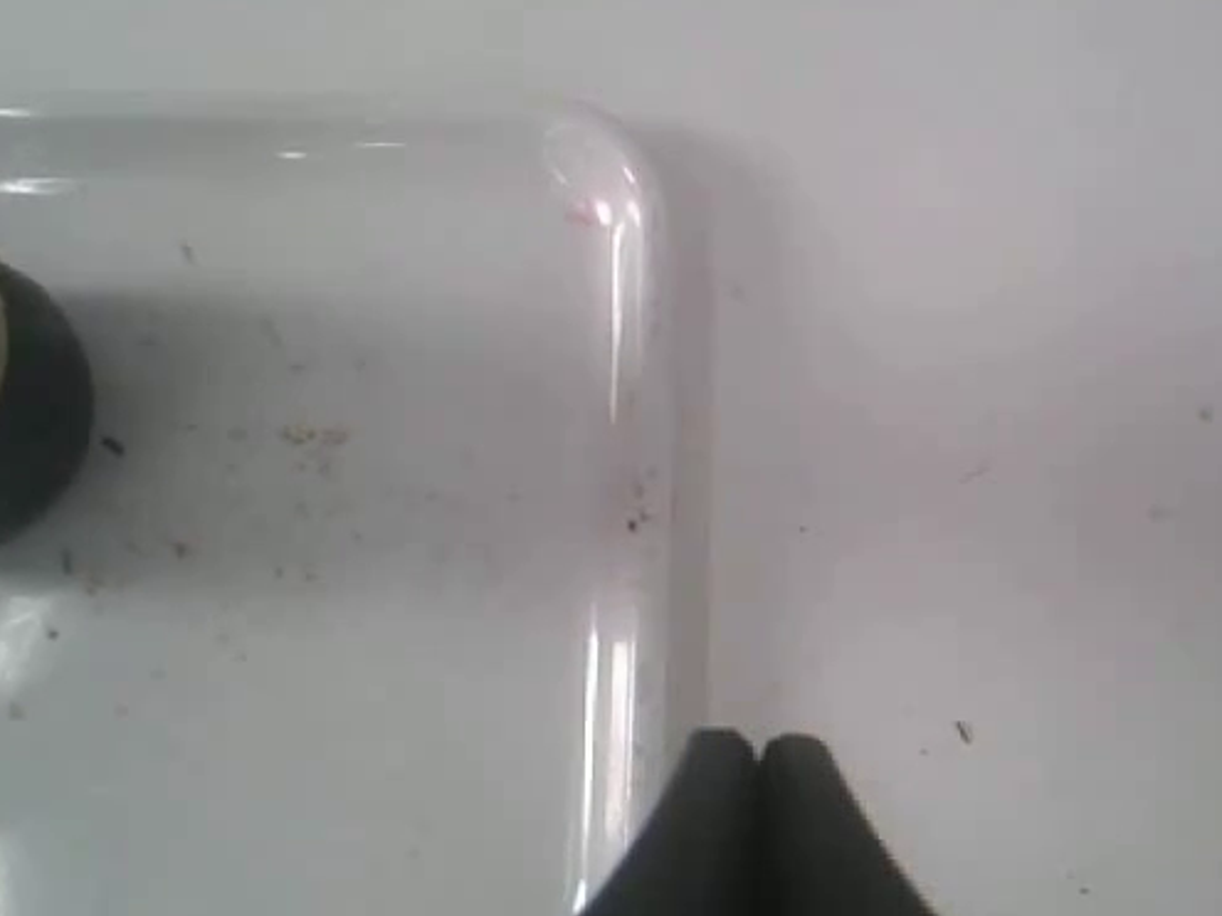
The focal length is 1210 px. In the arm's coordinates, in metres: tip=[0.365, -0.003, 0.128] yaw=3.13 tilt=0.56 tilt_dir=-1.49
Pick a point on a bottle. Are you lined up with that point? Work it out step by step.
Bottle: pixel (33, 401)
Spot straight below the gripper: (777, 801)
Gap right in the image ≈ -0.141 m
Gap up in the image ≈ 0.073 m
Image right, in the arm's axes = (cos(yaw), sin(yaw)) = (cos(3.13), sin(3.13)) = (-1.000, 0.012)
Image up, in the arm's axes = (-sin(yaw), cos(yaw)) = (-0.012, -1.000)
Move = gap right * image right + gap up * image up = -0.141 * (-1.000, 0.012) + 0.073 * (-0.012, -1.000) = (0.140, -0.075) m
Target = tip + move = (0.365, -0.003) + (0.140, -0.075) = (0.505, -0.078) m
Distance to move = sqrt(0.140^2 + (-0.075)^2) = 0.159 m
Lined up (within 0.02 m)? 0.159 >= 0.02, so no
